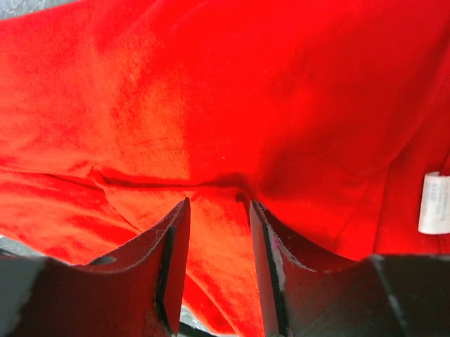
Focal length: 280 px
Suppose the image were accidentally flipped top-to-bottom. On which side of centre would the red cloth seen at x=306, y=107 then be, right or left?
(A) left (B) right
(B) right
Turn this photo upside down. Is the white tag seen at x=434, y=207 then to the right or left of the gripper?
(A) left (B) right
(A) left
